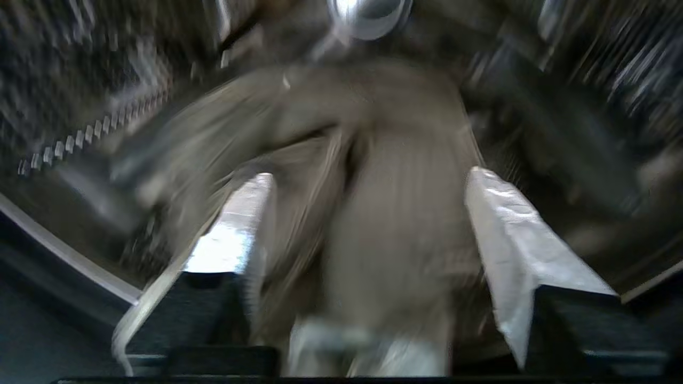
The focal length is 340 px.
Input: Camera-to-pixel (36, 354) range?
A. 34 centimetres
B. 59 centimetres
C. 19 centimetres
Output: C.
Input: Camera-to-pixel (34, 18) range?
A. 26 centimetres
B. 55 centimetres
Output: A.
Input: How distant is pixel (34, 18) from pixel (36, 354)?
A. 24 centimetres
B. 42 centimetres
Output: A.
